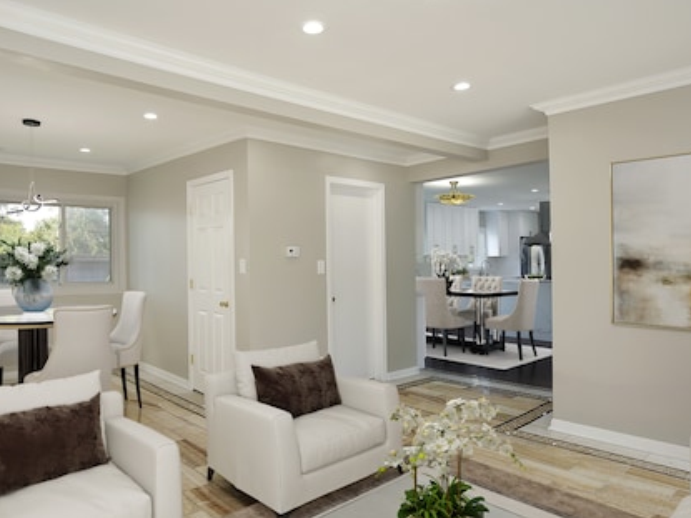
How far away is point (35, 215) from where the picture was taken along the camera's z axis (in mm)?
5785

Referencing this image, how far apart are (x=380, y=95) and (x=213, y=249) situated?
7.06 feet

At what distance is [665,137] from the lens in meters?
3.65

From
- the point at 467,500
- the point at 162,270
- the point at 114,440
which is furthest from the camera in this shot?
the point at 162,270

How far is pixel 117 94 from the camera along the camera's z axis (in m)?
3.67

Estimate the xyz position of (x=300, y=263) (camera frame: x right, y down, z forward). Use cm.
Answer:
(-43, 5, 488)

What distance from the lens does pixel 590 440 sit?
390 cm

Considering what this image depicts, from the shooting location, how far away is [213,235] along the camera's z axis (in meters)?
4.93

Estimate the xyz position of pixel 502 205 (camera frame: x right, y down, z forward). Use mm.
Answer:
(3581, -1217, 12260)

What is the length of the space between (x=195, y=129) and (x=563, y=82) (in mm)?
2994

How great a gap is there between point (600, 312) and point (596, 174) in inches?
39.9

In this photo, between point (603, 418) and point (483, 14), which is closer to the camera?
point (483, 14)

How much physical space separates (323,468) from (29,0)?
107 inches

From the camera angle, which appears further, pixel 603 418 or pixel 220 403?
pixel 603 418

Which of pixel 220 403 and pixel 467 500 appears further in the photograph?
pixel 220 403

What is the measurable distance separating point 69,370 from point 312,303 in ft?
7.11

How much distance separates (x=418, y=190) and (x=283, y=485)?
4.34m

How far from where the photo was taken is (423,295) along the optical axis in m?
6.53

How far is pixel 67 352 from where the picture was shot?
12.3 ft

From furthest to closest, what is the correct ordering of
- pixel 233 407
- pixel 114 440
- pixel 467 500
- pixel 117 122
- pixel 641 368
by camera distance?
pixel 117 122, pixel 641 368, pixel 233 407, pixel 114 440, pixel 467 500

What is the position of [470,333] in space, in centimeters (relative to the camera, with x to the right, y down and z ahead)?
(197, 120, 837)

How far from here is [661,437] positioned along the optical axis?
3.64m
